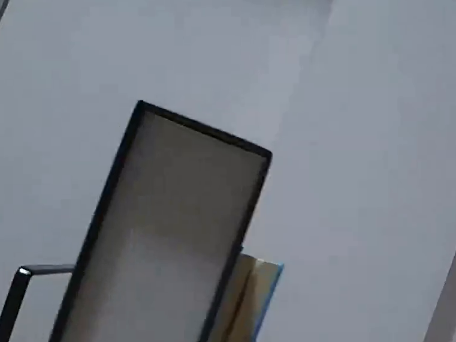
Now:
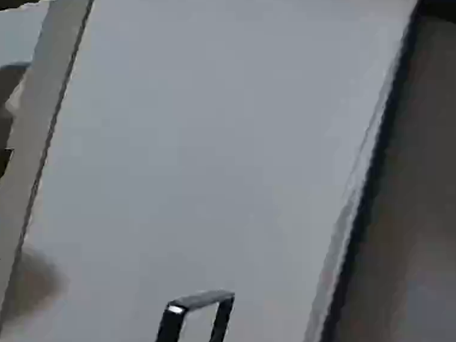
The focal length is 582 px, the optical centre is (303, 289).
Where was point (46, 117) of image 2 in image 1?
out of view
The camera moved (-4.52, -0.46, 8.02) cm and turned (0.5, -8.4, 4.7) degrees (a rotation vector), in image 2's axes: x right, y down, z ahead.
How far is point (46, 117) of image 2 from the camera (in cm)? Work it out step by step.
Match in image 1: out of view, so can't triangulate
Estimated depth: about 140.1 cm
